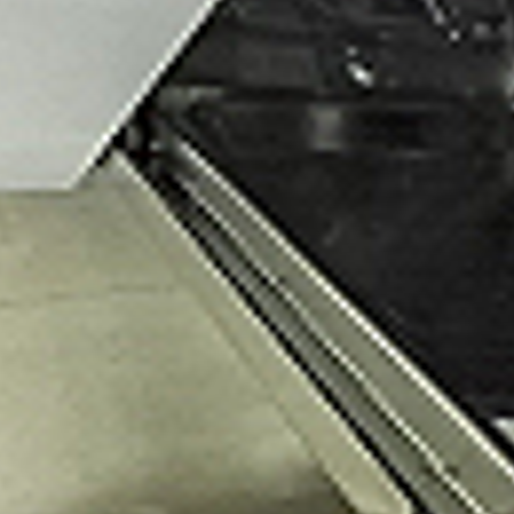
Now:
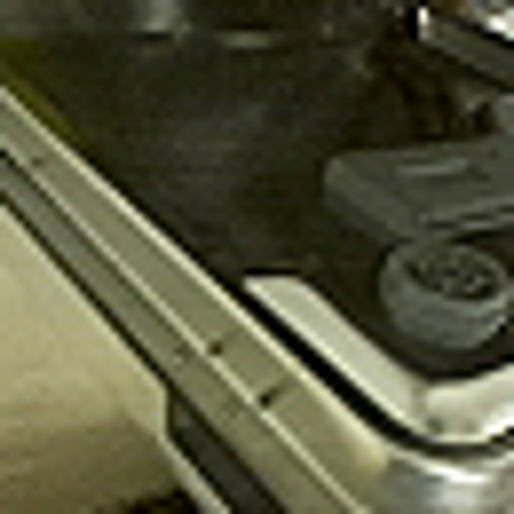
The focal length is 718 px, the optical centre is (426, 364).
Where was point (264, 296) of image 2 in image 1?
[510, 431]
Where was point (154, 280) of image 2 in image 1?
[401, 405]
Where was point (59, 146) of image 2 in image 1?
[315, 276]
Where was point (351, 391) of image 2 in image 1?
out of view
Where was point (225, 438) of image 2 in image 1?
out of view
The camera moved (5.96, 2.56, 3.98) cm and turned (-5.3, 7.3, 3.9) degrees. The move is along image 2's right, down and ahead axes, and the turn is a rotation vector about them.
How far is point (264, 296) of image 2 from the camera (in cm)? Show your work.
Match in image 1: (510, 431)
Lens distortion: small
With the camera's turn undone = (510, 431) rotated by (5.3, -7.3, -3.9) degrees = (420, 361)
Parallax in x = 420 − 264 = 156 px
Pixels from centre = 420 − 426 = -6 px
Depth = (focal length × move right − pixels from centre × move ahead) / parallax = (718 × 5.96 − (-6) × 3.98) / 156 = (4279.28 − (-23.88)) / 156 = 4303.16 / 156 = 27.6 cm
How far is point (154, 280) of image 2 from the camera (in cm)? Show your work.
Match in image 1: (401, 405)
Lens distortion: small
With the camera's turn undone = (401, 405) rotated by (5.3, -7.3, -3.9) degrees = (309, 343)
Parallax in x = 309 − 154 = 155 px
Pixels from centre = 309 − 426 = -117 px
Depth = (focal length × move right − pixels from centre × move ahead) / parallax = (718 × 5.96 − (-117) × 3.98) / 155 = (4279.28 − (-465.66)) / 155 = 4744.94 / 155 = 30.6 cm
